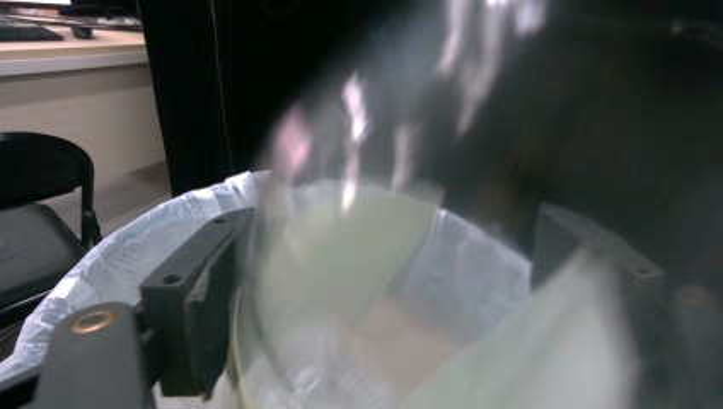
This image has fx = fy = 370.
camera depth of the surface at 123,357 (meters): 0.05
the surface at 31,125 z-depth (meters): 1.20
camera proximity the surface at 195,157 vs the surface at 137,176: surface at 195,157
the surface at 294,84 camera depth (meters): 1.34
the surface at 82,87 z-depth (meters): 1.29
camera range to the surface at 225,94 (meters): 1.36
